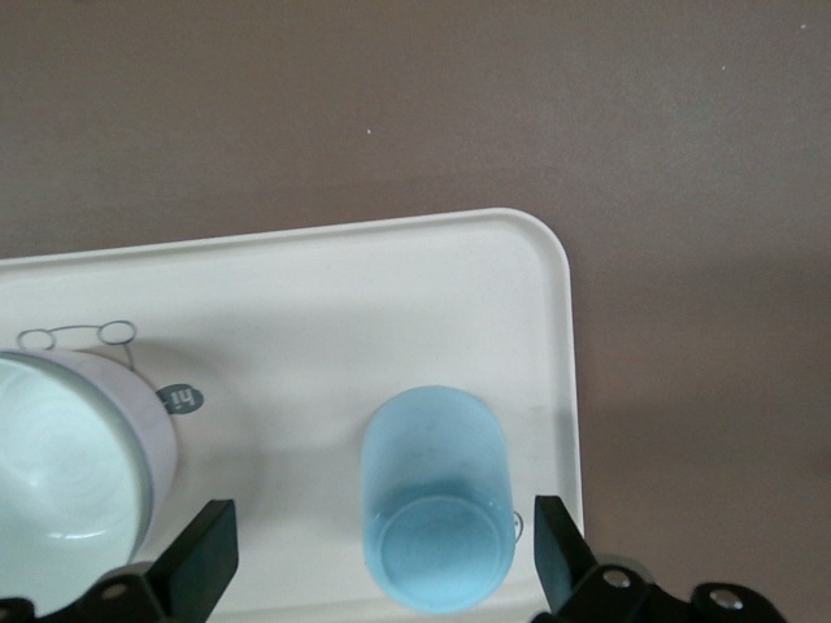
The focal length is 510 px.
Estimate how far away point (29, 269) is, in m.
0.245
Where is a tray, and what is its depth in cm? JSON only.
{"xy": [325, 284], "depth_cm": 24.7}
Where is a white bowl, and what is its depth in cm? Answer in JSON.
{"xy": [73, 456], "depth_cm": 24.1}
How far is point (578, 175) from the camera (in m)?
0.243
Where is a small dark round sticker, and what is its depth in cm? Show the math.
Pixel: (182, 399)
Endpoints: (175, 384), (189, 413)
Apparent size = √((189 − 175)² + (413 − 384)²) = 32 px
Actual size ≈ 1.6 cm
Depth = focal length × actual size / apparent size = 510 × 1.6 / 32 = 25.5 cm
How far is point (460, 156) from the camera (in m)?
0.241
